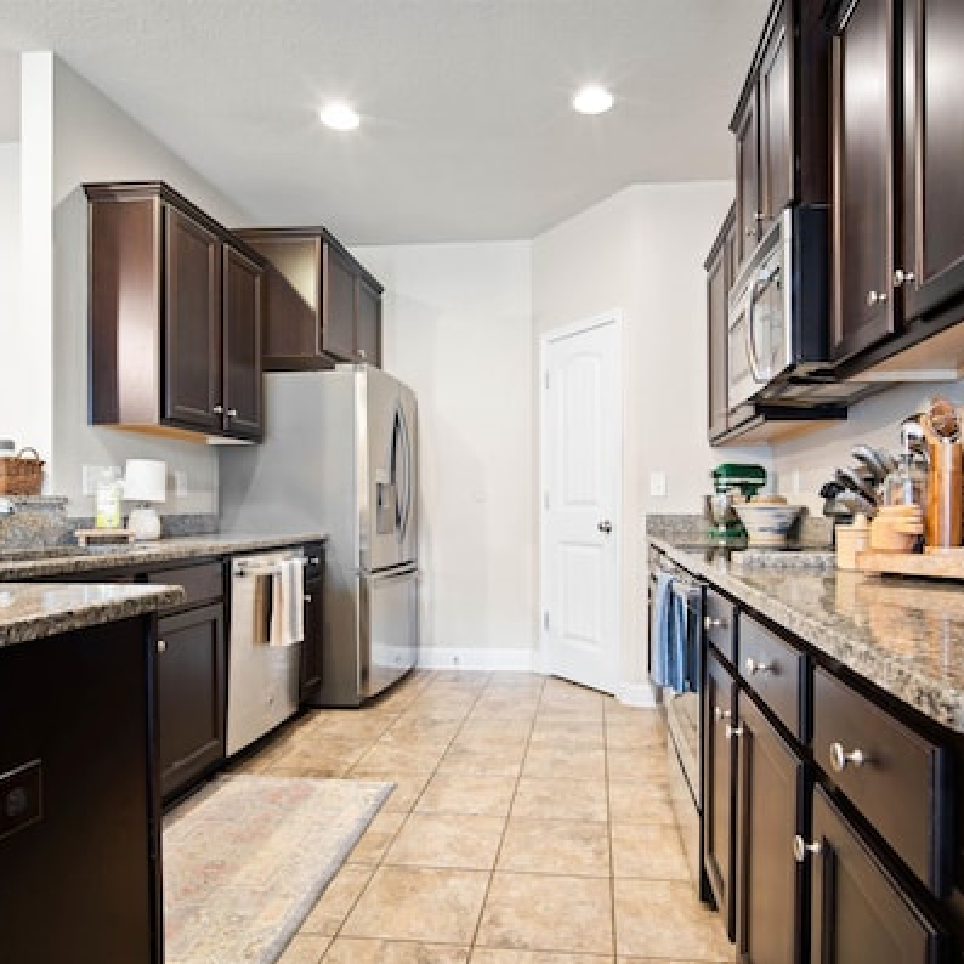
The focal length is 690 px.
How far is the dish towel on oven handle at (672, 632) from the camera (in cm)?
197.5
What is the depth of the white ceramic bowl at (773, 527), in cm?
225.6
